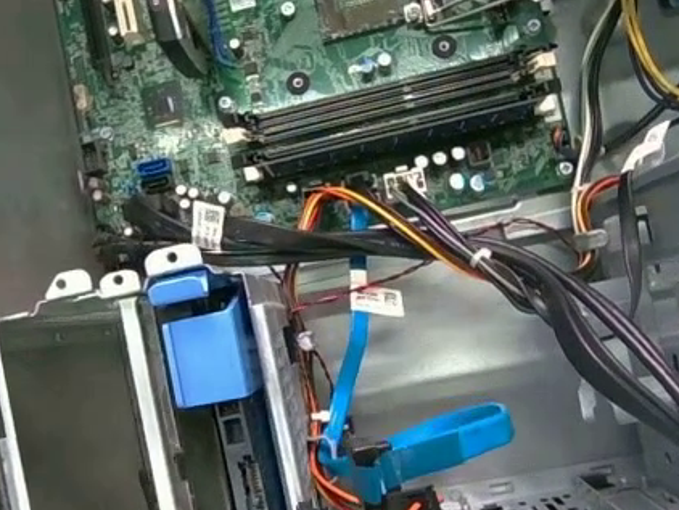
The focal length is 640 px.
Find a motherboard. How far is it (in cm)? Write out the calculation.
Location: (263, 55)
Opposite edges: (70, 75), (553, 35)
Span in pixels = sqrt((553 - 70)^2 + (75 - 35)^2) = 485 px
Physical span: about 25.2 cm
Depth = focal length * physical span / span in pixels = 640 * 25.2 / 485 = 33.3 cm
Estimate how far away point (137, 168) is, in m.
0.335
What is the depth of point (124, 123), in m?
0.343
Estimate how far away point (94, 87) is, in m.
0.345
